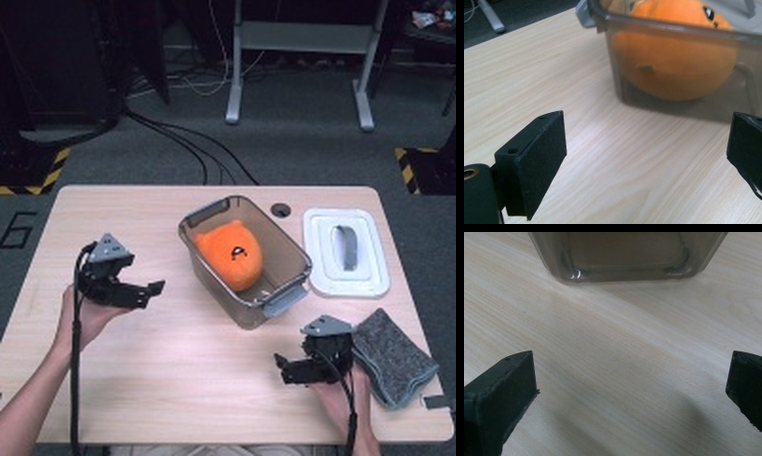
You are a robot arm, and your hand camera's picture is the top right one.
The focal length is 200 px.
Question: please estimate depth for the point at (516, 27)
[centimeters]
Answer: Its depth is about 155.7 centimeters.

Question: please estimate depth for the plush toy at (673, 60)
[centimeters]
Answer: Its depth is about 18.0 centimeters.

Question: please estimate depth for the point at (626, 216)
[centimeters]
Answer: Its depth is about 19.2 centimeters.

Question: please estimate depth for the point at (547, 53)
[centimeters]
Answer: Its depth is about 34.1 centimeters.

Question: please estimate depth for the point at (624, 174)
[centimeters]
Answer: Its depth is about 21.6 centimeters.

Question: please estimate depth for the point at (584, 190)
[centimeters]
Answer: Its depth is about 20.9 centimeters.

